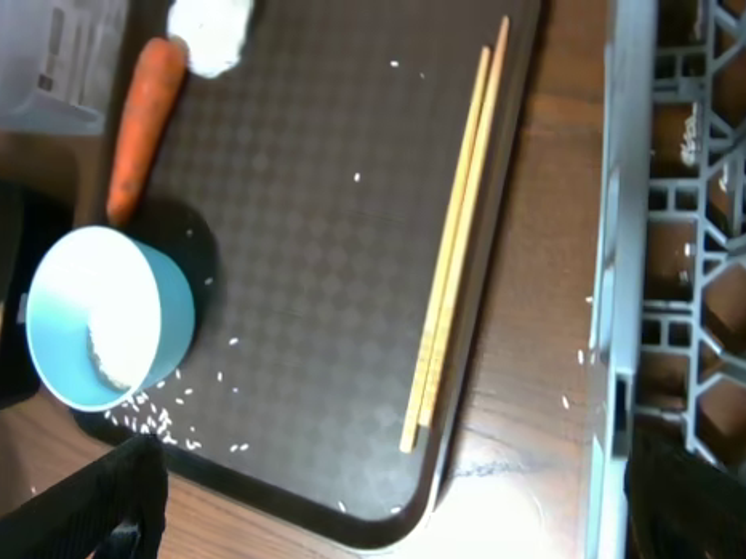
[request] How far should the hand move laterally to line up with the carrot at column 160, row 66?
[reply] Left by 17 centimetres.
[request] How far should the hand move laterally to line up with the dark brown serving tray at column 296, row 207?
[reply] Left by 7 centimetres.
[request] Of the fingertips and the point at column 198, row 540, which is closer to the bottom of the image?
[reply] The point at column 198, row 540.
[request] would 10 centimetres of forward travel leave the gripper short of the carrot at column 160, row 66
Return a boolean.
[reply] True
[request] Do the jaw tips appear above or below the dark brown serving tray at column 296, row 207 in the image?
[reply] Below.
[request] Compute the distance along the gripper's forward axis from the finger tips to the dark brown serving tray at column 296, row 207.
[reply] 26 centimetres.
